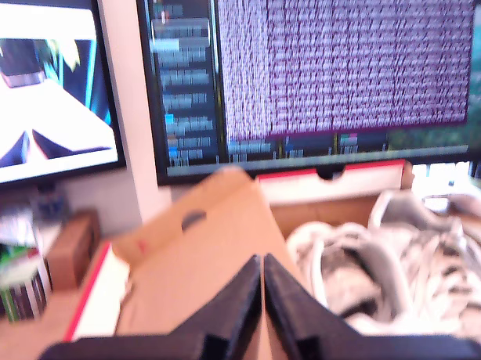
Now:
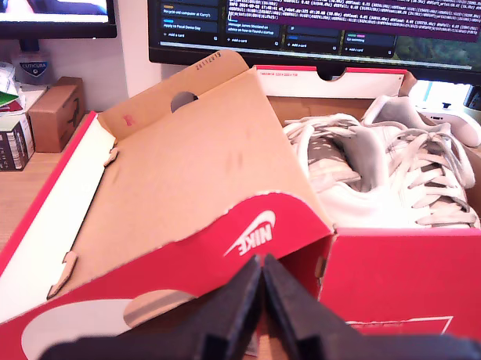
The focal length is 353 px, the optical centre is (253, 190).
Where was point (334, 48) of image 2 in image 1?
[329, 149]
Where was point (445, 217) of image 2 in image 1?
[478, 328]
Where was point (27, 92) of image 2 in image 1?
[44, 232]
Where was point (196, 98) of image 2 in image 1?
[204, 215]
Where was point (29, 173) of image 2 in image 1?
[47, 320]
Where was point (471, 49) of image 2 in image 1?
[464, 130]
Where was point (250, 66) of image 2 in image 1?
[253, 177]
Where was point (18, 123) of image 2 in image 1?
[35, 269]
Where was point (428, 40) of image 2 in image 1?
[419, 129]
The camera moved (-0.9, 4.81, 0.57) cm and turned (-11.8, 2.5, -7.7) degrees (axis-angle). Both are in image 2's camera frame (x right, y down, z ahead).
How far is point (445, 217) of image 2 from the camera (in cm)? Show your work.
Match in image 1: (478, 328)
Lens distortion: small
Without the rotation = (478, 328) rotated by (11.8, -2.5, 7.7) degrees = (430, 272)
Parallax in y = 272 − 217 = 55 px
Pixels from centre = 272 − 190 = 82 px
Depth = (focal length × move down − pixels from centre × move ahead) ÷ parallax = (353 × 4.81 − 82 × 0.57) ÷ 55 = (1697.93 − 46.74) ÷ 55 = 1651.19 ÷ 55 = 30.0 cm
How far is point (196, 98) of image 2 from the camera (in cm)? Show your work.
Match in image 1: (204, 215)
Lens distortion: small
Without the rotation = (204, 215) rotated by (11.8, -2.5, 7.7) degrees = (190, 134)
Parallax in y = 134 − 98 = 36 px
Pixels from centre = 134 − 190 = -56 px
Depth = (focal length × move down − pixels from centre × move ahead) ÷ parallax = (353 × 4.81 − (-56) × 0.57) ÷ 36 = (1697.93 − (-31.92)) ÷ 36 = 1729.85 ÷ 36 = 48.1 cm
